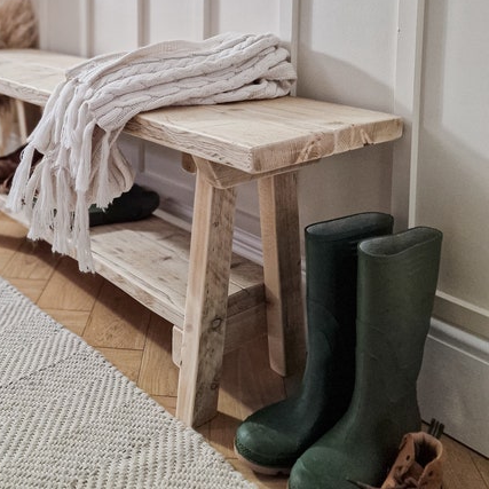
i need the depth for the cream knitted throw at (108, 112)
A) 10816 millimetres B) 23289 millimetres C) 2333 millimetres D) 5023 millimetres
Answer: C)
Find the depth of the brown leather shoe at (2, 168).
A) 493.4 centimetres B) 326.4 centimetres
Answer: B)
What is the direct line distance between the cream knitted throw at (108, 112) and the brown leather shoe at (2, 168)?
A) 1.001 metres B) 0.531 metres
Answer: A)
